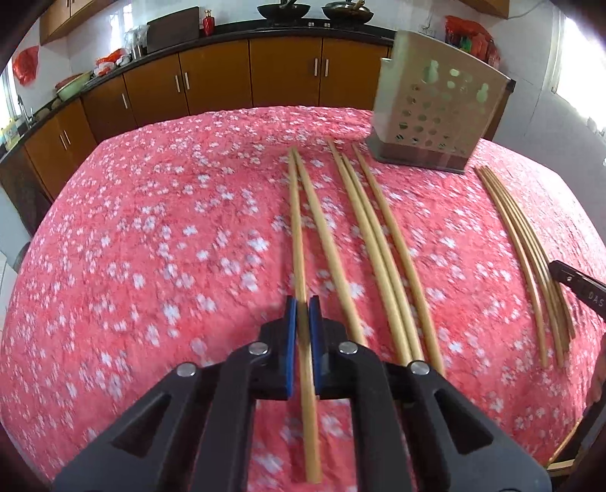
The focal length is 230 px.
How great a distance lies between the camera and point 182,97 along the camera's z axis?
98.9 cm

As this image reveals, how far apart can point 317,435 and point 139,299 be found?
13.7 cm

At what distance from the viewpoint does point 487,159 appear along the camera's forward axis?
0.907ft

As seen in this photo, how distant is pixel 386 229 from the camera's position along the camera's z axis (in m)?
0.169

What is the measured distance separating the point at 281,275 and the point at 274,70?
127.6 cm

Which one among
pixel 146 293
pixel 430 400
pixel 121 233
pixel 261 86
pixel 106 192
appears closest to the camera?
pixel 430 400

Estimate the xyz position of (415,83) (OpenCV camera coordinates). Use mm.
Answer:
(100, -146, 151)

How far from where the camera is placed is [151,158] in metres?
0.228

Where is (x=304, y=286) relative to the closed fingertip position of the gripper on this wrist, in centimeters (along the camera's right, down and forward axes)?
(0.1, -1.2, 0.7)

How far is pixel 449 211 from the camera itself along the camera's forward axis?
18.6 cm

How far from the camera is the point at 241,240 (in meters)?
0.159

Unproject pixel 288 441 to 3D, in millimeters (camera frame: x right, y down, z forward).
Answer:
(-7, 96, 86)

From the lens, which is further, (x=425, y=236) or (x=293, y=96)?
(x=293, y=96)

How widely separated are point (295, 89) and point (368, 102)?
44.7 centimetres

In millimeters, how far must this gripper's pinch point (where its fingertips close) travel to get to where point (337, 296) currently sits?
23

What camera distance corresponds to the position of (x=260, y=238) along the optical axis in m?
0.159

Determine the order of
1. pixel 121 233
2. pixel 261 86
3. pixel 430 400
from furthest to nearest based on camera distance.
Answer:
pixel 261 86 > pixel 121 233 > pixel 430 400

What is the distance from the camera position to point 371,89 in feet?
3.617

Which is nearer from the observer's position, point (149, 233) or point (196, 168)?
point (149, 233)

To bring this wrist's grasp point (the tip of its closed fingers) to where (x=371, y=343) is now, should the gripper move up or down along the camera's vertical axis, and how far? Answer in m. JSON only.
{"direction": "down", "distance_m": 0.019}

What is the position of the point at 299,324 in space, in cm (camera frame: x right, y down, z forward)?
(-0.1, 4.1, 12.1)

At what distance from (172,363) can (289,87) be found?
1.357 meters

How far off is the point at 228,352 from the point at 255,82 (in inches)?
52.43

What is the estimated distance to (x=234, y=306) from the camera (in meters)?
0.130

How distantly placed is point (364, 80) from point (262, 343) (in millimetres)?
1444

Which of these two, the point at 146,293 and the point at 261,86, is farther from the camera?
the point at 261,86

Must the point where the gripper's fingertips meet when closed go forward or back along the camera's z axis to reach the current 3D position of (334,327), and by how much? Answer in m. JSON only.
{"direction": "back", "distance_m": 0.036}
